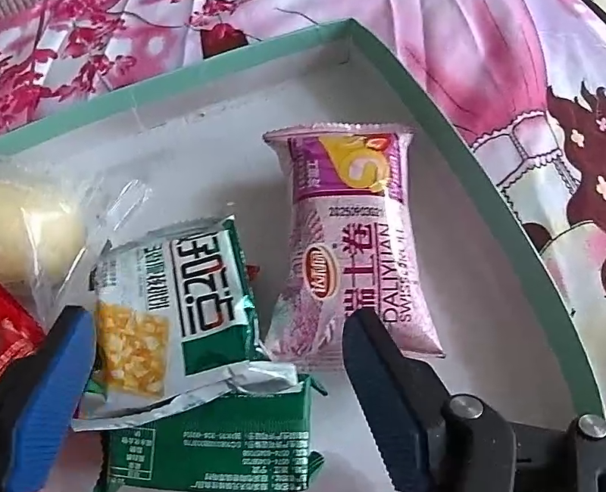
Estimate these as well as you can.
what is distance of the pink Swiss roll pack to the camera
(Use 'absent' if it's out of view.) The depth is 159 mm.
